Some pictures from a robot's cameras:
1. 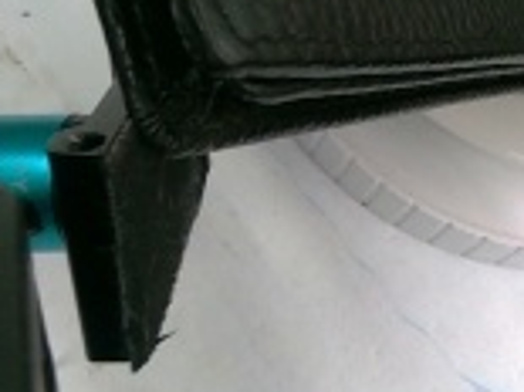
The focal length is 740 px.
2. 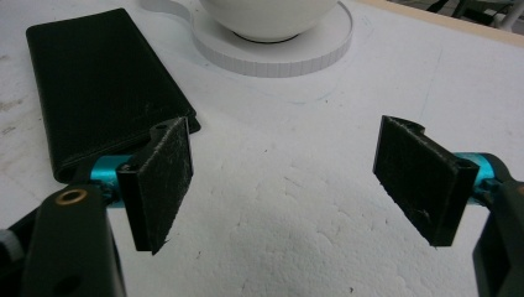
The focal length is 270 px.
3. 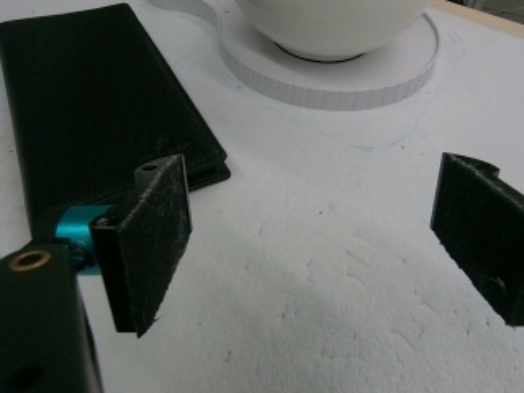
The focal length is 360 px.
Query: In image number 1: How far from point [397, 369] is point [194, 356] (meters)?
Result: About 0.050 m
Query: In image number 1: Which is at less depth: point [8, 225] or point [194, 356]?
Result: Point [8, 225]
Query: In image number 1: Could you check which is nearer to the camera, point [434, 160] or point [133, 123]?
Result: Point [133, 123]
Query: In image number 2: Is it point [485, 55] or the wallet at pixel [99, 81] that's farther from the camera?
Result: Point [485, 55]
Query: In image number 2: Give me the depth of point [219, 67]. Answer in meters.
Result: About 0.246 m
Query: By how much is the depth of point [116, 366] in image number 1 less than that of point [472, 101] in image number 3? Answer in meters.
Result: 0.060 m
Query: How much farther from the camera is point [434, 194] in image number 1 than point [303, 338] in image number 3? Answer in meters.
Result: 0.045 m
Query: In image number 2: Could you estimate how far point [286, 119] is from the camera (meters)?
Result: About 0.208 m
